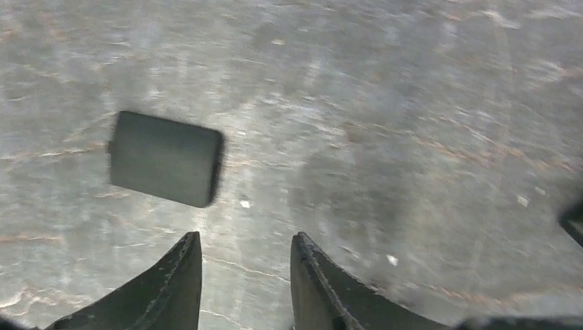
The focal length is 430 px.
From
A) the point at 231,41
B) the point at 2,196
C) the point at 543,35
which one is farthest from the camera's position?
the point at 2,196

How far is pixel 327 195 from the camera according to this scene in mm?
199

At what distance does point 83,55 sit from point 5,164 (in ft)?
0.269

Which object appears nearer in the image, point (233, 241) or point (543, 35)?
point (543, 35)

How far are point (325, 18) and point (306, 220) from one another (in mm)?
89

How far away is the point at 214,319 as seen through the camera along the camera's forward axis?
217 mm

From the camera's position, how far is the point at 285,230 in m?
0.204

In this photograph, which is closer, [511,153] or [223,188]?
[511,153]

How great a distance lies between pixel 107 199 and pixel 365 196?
134 mm

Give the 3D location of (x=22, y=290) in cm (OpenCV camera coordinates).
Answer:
(-16.2, 7.5, 24.1)

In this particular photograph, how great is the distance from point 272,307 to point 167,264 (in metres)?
0.114

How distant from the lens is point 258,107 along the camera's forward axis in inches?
7.91

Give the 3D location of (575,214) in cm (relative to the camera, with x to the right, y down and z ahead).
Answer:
(11.0, 2.0, 17.8)

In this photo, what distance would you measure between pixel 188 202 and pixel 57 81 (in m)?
0.097

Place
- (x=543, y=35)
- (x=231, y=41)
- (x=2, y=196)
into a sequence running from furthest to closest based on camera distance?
(x=2, y=196) → (x=231, y=41) → (x=543, y=35)

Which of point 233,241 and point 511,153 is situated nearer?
point 511,153

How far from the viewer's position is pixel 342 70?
0.630ft

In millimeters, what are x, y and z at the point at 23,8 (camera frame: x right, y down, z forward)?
(-142, -83, 220)

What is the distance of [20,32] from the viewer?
22.2 centimetres

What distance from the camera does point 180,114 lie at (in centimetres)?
20.9

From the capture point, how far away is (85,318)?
0.072 meters

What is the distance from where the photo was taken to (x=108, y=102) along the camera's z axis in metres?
0.216

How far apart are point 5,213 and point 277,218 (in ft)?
0.541
